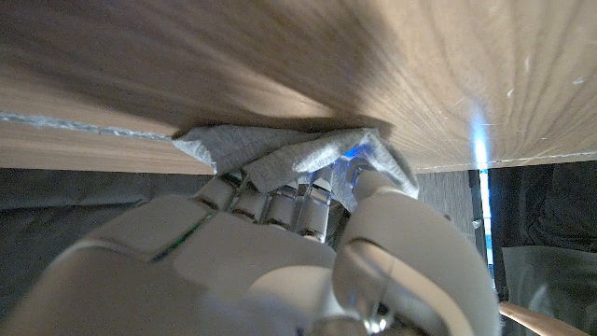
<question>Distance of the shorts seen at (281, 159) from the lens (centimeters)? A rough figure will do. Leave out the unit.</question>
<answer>10</answer>
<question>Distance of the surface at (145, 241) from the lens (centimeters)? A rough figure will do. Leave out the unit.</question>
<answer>6</answer>
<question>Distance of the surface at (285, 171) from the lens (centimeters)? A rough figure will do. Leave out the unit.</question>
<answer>10</answer>
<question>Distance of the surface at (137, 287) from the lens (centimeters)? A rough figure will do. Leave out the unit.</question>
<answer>5</answer>
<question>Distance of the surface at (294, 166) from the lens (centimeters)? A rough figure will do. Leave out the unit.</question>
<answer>10</answer>
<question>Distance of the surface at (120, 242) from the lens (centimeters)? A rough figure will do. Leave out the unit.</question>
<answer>6</answer>
